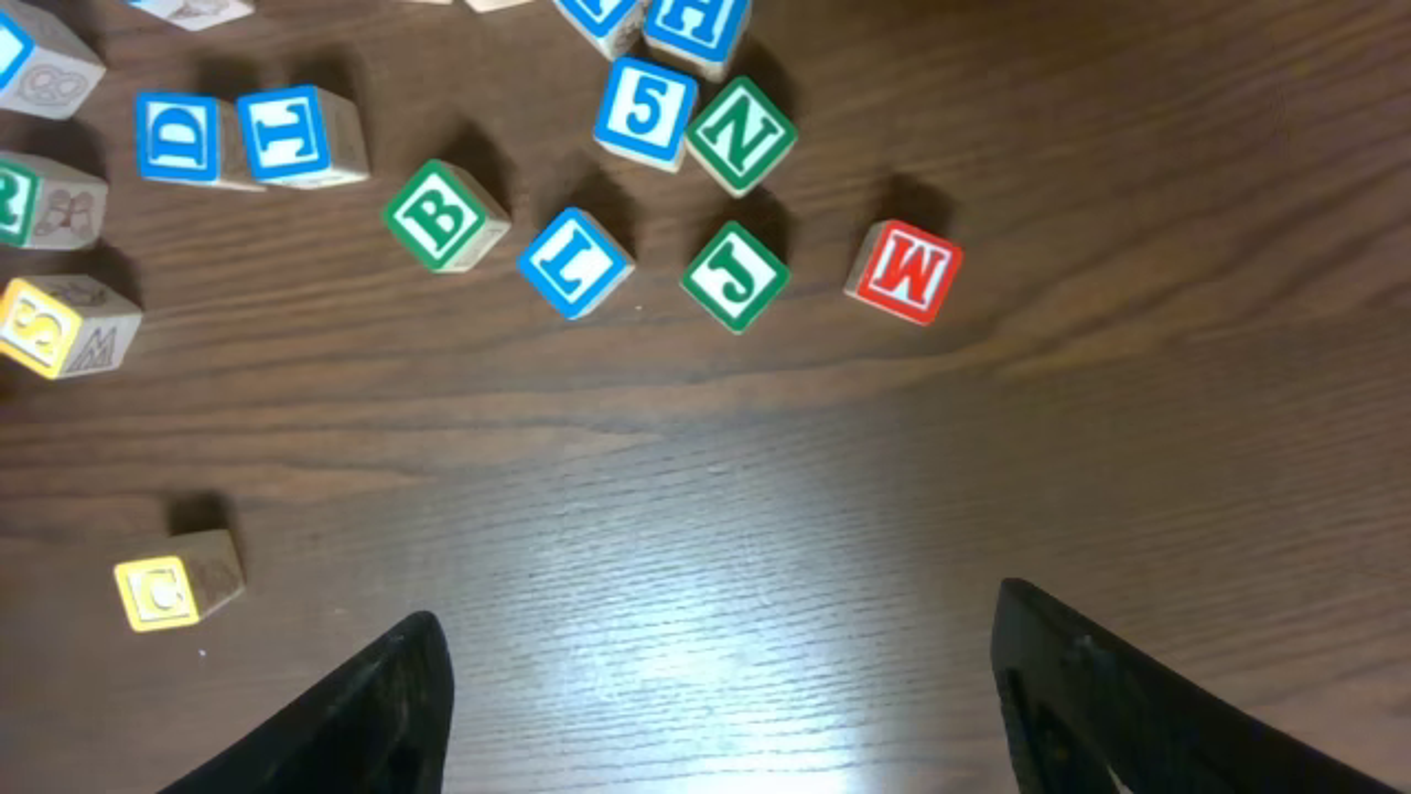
Input: If the yellow block at pixel [40, 323] stays put and the blue block at pixel [576, 263] is nudged so they separate, which way is the blue block at pixel [576, 263] nudged, right or left, as the camera sees it?
[A] right
[B] left
Output: [A]
Input: To push the blue block at pixel [576, 263] toward the yellow block at pixel [40, 323], should I put my hand on the right or left side of the blue block at pixel [576, 263], as seen from the camera?
[A] right
[B] left
Output: [A]
Input: Picture a shutter sliding up over the image from the bottom. Which gets covered first: the blue block at pixel [576, 263] or the wooden block at pixel [184, 581]?
[A] the blue block
[B] the wooden block
Output: [B]
